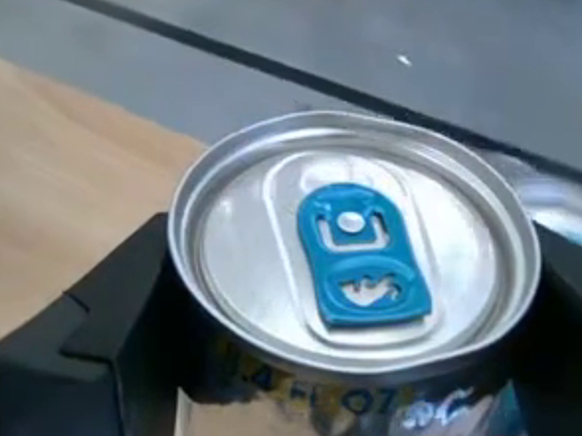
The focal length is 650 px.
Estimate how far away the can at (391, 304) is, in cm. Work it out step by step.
True size ≈ 4.3 cm
Opposite edges: (193, 304), (529, 304)
Size in pixels = 529 - 193 = 336 px
Distance = focal length · true size / size in pixels = 650 · 4.3 / 336 = 8.3 cm
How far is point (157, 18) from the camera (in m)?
2.03
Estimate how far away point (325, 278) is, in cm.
8.5
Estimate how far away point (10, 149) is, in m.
0.34
